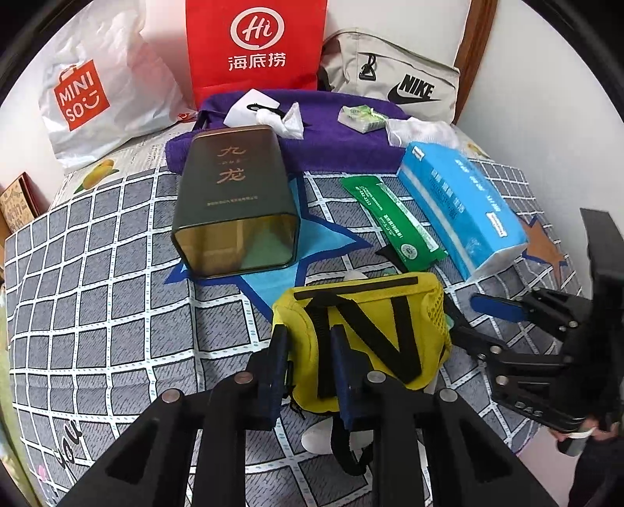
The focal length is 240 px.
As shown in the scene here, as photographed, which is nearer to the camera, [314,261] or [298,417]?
[298,417]

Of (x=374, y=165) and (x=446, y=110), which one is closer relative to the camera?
(x=374, y=165)

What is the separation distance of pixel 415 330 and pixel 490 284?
152mm

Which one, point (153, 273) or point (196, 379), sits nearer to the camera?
point (196, 379)

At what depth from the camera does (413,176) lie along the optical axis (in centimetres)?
23.7

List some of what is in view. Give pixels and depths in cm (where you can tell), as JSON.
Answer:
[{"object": "Nike bag", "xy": [394, 74], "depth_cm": 32.2}, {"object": "purple towel", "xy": [324, 137]}, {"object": "yellow mesh pouch", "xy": [371, 324]}, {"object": "dark green tin", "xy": [234, 203], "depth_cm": 13.2}]

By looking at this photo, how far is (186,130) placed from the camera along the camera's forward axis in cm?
29.0

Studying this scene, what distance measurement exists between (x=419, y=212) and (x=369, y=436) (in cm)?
22.3

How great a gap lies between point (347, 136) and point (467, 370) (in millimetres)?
321

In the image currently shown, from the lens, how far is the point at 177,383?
123 millimetres

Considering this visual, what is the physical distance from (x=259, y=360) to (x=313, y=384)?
36mm

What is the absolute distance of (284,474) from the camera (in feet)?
0.333

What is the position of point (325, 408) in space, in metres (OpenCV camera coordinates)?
(0.008, 0.066, 0.102)

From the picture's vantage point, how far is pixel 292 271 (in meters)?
0.184

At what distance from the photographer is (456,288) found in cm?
18.9

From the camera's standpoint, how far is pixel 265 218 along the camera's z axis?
133mm

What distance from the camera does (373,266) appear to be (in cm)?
19.4

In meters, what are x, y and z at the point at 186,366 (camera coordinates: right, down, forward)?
(-0.077, 0.060, 0.129)
